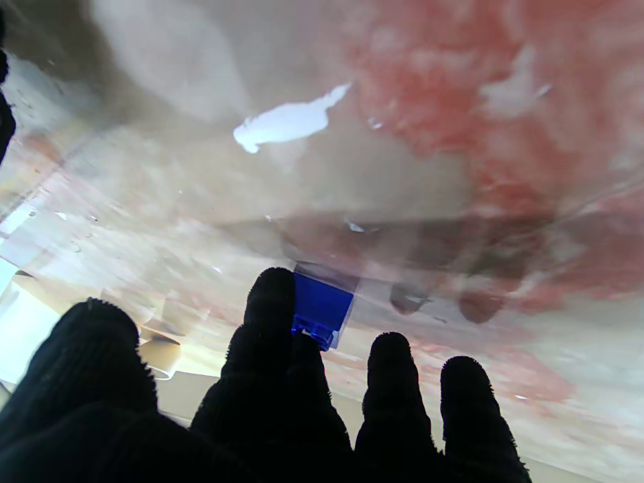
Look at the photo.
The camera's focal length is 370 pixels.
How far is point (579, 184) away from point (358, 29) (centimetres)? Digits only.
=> 6.0
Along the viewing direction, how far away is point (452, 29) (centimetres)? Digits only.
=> 6.9
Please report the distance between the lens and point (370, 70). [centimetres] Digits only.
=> 8.1
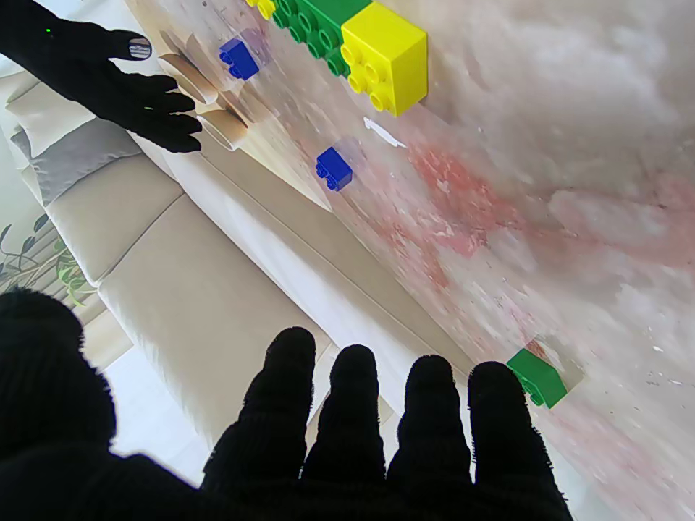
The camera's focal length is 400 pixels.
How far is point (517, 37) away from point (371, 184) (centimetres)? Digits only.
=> 23.1
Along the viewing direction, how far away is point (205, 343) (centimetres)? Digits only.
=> 57.3
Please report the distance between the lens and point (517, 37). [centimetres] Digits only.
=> 12.6
